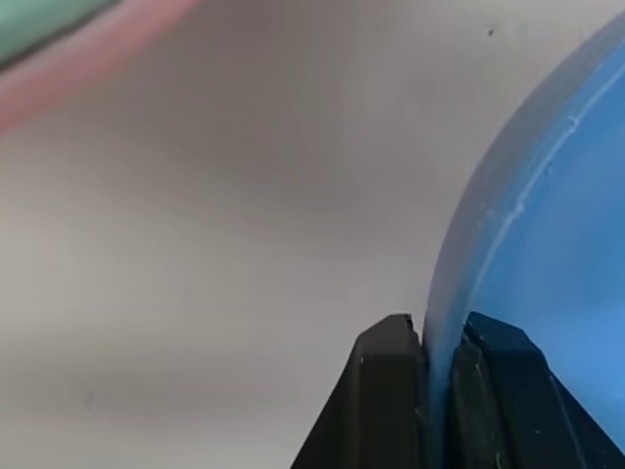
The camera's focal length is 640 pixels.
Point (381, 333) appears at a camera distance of 79 mm.
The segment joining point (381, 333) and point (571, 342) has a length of 59 mm.
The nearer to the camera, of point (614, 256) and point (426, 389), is point (426, 389).
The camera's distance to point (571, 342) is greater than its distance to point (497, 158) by 38 mm.
